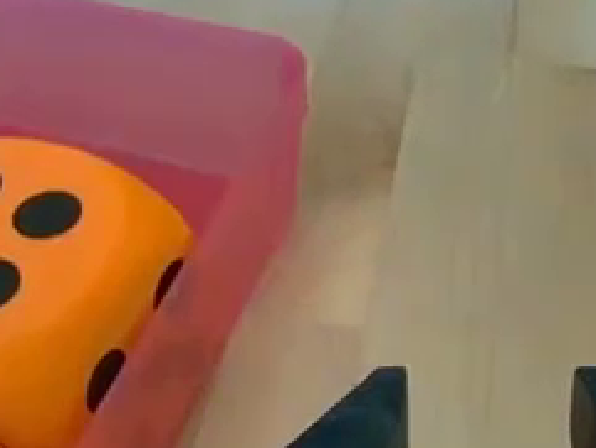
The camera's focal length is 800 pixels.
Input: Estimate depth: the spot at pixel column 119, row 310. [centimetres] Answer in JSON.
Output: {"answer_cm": 21.8}
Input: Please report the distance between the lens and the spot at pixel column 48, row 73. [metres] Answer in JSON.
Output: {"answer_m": 0.341}
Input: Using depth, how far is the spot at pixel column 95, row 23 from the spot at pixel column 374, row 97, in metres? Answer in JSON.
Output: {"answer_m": 0.140}
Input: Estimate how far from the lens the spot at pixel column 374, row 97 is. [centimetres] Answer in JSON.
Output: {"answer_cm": 40.0}
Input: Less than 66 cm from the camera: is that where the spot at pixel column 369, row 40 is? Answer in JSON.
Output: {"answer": true}
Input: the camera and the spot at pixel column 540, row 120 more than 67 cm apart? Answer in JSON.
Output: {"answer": false}
